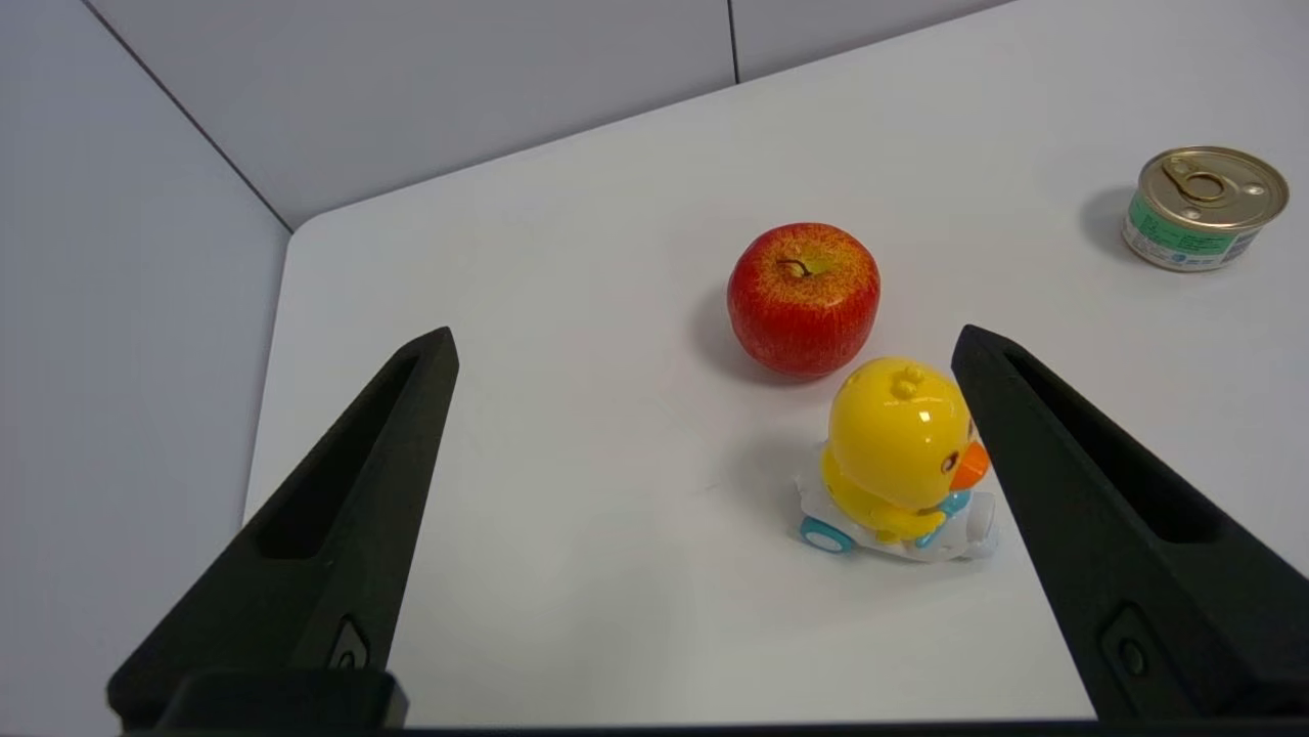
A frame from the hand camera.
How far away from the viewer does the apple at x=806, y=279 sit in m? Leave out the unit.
0.335
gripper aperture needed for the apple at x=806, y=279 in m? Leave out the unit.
0.077
